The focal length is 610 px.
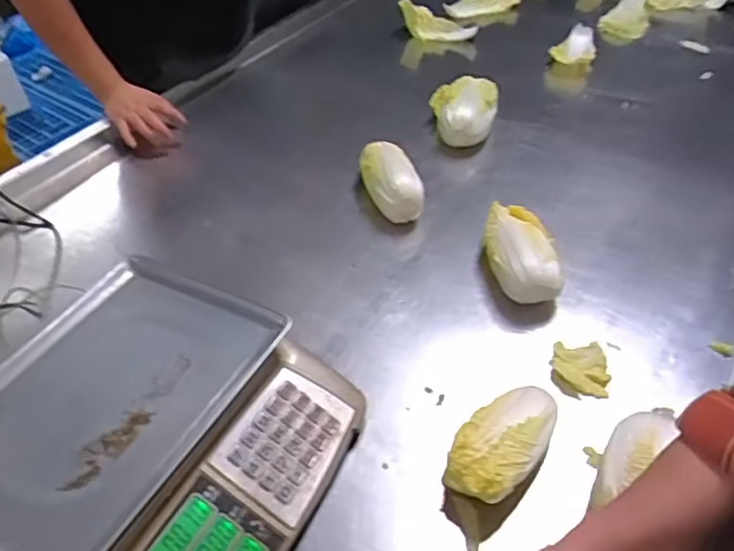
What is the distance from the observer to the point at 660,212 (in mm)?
928

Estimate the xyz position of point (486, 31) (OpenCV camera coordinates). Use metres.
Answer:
(0.283, -0.578, 1.440)

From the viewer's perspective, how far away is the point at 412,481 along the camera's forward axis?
0.638m

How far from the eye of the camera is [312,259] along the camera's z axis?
2.933 ft

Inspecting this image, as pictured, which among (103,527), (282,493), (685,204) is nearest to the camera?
(103,527)

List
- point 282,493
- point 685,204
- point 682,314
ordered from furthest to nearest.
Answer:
point 685,204 > point 682,314 > point 282,493

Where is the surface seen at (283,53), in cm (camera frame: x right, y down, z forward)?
(-18.1, -48.1, 131.2)

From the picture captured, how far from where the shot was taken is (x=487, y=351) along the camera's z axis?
75.5cm

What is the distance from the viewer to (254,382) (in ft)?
2.063

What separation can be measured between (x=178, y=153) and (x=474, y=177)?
530 mm

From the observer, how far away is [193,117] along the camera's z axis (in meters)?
1.154

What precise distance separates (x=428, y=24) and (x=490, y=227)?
779 millimetres

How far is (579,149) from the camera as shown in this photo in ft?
3.427

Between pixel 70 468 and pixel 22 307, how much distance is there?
39.1cm

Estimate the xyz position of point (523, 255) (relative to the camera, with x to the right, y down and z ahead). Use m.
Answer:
(0.201, -0.026, 0.777)

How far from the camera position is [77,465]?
0.551 m

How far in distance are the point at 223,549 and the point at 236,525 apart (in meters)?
0.023

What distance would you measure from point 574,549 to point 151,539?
1.153 feet

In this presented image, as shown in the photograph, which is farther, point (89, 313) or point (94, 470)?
point (89, 313)

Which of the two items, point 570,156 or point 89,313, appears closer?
point 89,313

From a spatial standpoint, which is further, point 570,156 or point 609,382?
point 570,156

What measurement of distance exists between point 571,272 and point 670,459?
42.7 cm

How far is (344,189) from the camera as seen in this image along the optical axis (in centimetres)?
101.2
